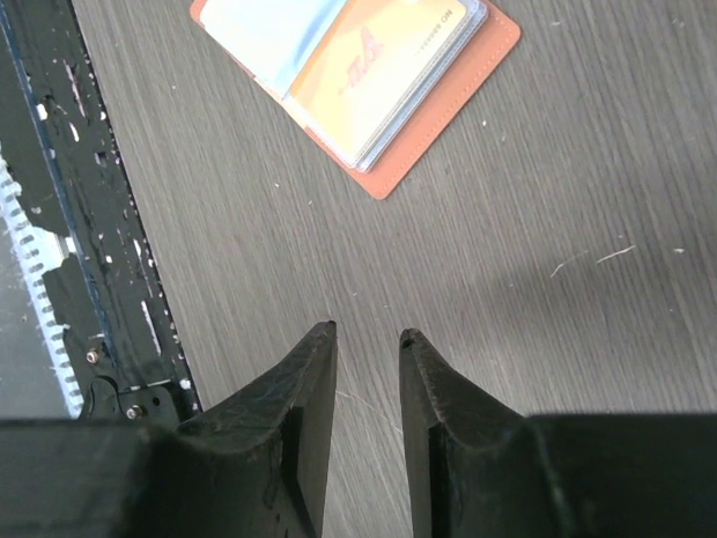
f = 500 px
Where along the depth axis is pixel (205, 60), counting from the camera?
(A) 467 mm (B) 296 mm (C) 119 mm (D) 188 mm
(B) 296 mm

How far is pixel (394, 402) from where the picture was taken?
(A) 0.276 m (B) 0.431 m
(A) 0.276 m

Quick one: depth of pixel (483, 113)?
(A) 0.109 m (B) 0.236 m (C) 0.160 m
(B) 0.236 m

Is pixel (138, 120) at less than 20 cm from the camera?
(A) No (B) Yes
(A) No

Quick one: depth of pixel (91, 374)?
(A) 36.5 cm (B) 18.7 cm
(A) 36.5 cm

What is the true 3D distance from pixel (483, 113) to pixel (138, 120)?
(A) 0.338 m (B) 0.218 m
(B) 0.218 m

